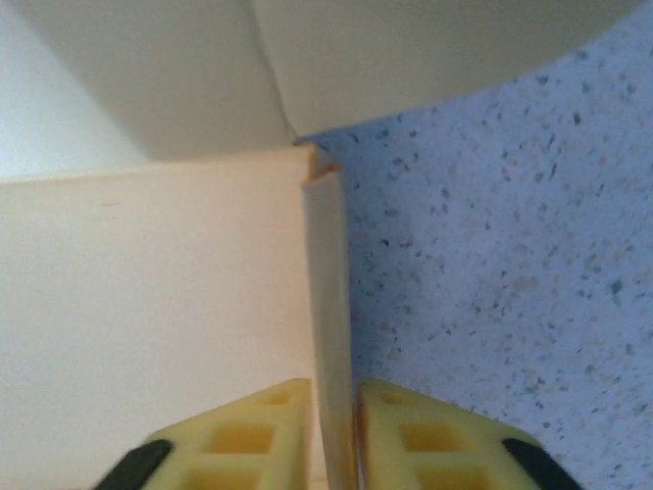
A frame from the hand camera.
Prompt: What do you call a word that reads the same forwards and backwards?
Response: It is called a palindrome.

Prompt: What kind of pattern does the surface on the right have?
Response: Small dark speckles

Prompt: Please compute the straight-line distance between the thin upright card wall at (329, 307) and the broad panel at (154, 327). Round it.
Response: 2 inches

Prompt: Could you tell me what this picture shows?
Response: Two yellow gripper fingers sit on either side of the thin edge of an open, pale cardboard box resting on a speckled surface.

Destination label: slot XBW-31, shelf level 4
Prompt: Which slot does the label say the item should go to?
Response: Slot XBW-31

